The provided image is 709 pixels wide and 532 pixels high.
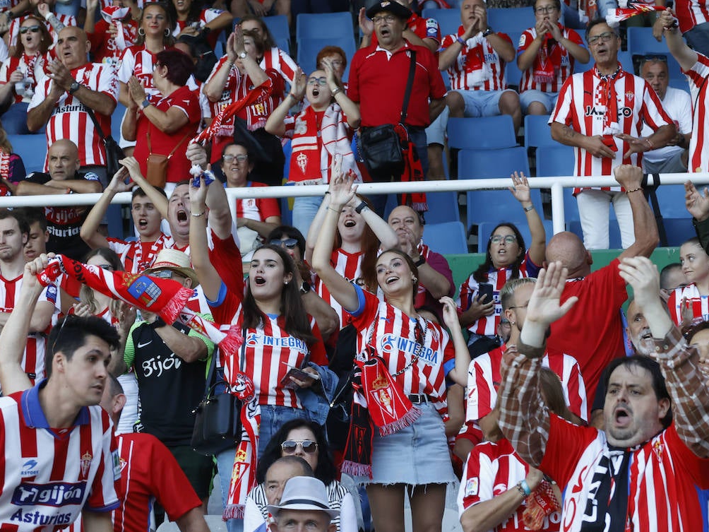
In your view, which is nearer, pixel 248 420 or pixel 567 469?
pixel 567 469

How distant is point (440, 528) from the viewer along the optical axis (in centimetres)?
1194

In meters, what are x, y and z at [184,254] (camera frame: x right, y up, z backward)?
(-0.89, 0.06, -13.60)

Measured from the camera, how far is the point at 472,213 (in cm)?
1912

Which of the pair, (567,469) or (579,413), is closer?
(567,469)

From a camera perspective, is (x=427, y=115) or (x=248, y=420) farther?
(x=427, y=115)

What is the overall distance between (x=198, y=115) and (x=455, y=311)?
4.92m

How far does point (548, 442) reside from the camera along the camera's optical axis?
27.6ft

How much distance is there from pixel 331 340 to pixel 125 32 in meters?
9.34

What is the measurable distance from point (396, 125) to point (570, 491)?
890cm

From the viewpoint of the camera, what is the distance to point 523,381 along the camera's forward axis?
26.2 feet

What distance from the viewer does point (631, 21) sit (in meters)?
24.7

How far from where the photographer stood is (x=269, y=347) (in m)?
11.8

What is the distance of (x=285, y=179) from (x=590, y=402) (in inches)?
280

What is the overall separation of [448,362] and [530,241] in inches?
110

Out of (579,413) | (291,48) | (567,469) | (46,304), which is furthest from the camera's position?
(291,48)

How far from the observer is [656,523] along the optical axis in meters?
7.93

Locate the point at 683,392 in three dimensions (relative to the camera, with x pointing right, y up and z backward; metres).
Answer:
(0.96, -0.37, -7.52)

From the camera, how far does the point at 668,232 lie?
17291 millimetres

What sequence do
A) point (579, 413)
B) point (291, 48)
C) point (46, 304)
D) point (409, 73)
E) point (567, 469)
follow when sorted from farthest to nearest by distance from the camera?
point (291, 48) > point (409, 73) > point (46, 304) > point (579, 413) > point (567, 469)

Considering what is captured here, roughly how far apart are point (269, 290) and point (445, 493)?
1.30 metres

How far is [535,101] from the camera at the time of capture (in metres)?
21.4

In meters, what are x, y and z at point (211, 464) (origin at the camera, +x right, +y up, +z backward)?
(-0.69, -0.96, -12.44)
